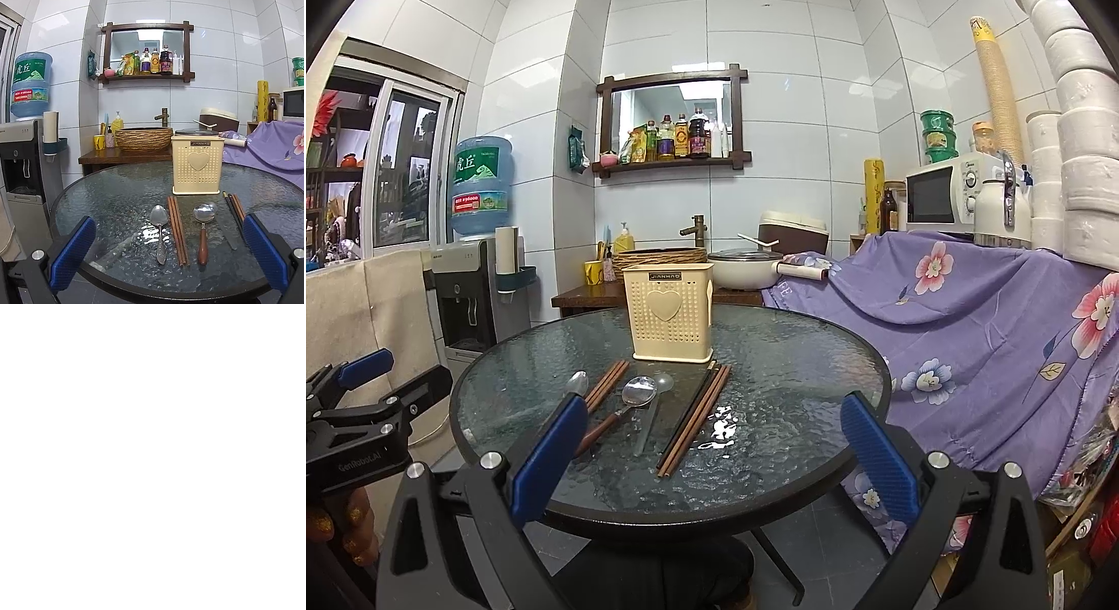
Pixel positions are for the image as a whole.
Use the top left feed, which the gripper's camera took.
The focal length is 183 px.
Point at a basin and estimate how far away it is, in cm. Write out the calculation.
Position in the image: (143, 138)
Endpoints: (143, 127), (144, 153)
Span in the image = sqrt((144 - 143)^2 + (153 - 127)^2) = 26 px
Actual span: about 15.2 cm
Depth = focal length * actual span / span in the image = 183 * 15.2 / 26 = 107.0 cm
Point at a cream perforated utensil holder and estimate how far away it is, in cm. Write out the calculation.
Position in the image: (197, 166)
Endpoints: (173, 165), (221, 165)
Span in the image = 221 - 173 = 48 px
Actual span: about 13.2 cm
Depth = focal length * actual span / span in the image = 183 * 13.2 / 48 = 50.3 cm
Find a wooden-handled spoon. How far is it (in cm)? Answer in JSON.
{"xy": [202, 231], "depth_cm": 31.5}
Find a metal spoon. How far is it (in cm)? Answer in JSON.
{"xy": [159, 231], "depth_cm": 33.2}
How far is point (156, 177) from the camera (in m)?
0.668
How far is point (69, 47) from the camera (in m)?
0.886
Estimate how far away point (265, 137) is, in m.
1.152
